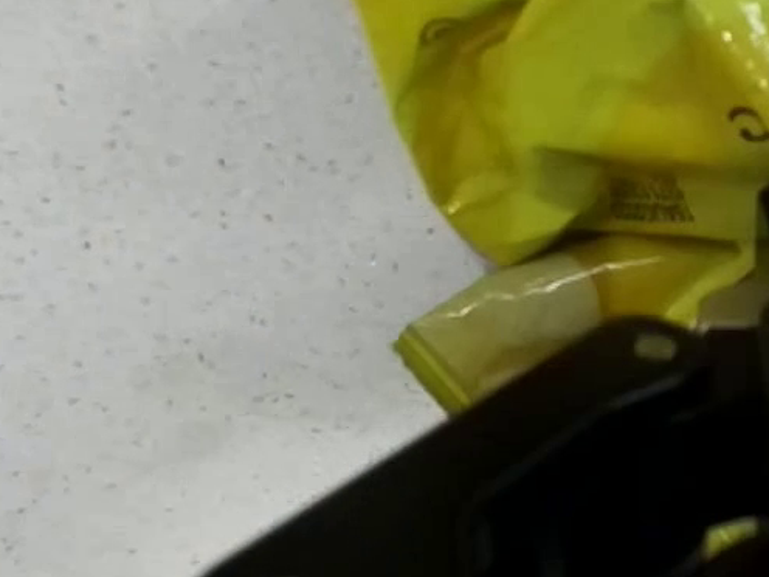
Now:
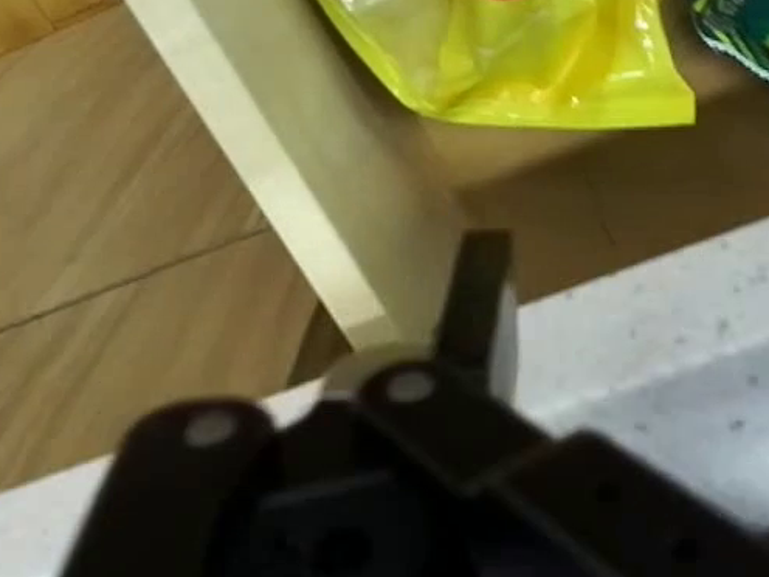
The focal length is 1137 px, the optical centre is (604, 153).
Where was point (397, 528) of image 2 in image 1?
on the gripper
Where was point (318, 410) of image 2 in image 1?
on the gripper
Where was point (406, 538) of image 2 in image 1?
on the gripper
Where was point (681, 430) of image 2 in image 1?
out of view
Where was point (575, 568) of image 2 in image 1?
on the gripper
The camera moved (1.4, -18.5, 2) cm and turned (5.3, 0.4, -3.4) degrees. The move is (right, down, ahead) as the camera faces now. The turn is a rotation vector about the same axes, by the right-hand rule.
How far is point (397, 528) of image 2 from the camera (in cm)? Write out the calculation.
Match in image 1: it moves with the camera, so can't triangulate
Depth ~ 11.6 cm
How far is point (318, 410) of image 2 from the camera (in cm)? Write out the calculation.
Match in image 1: it moves with the camera, so can't triangulate
Depth ~ 12.1 cm
